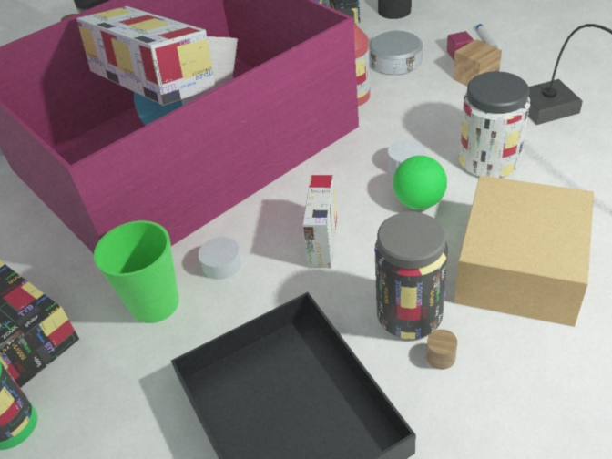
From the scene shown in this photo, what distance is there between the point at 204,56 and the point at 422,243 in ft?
1.22

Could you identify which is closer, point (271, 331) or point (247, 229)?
point (271, 331)

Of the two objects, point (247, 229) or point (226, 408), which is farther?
point (247, 229)

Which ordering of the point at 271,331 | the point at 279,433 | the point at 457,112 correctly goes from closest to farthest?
1. the point at 279,433
2. the point at 271,331
3. the point at 457,112

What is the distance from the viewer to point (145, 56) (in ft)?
2.57

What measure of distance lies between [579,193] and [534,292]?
0.14 m

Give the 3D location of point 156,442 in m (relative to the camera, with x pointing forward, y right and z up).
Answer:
(0.647, -0.143, -0.203)

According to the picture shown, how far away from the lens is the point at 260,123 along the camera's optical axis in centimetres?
82.9

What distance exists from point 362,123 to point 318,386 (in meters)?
0.44

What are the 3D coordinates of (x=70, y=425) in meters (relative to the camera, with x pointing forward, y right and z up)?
(0.669, -0.231, -0.193)

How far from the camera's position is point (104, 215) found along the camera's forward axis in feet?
2.43

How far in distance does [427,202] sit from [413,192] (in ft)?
0.07

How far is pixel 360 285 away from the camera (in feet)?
2.49

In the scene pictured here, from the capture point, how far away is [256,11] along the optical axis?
1004mm

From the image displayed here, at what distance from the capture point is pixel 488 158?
0.83 m

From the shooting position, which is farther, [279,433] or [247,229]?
[247,229]

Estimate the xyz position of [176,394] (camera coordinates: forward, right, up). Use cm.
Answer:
(68.2, -13.1, -16.7)

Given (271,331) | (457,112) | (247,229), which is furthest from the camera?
(457,112)

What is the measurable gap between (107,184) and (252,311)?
0.682 feet

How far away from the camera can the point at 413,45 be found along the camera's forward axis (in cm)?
104.4

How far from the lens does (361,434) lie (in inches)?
24.65

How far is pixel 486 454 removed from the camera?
23.71 inches

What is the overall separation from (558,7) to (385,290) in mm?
765
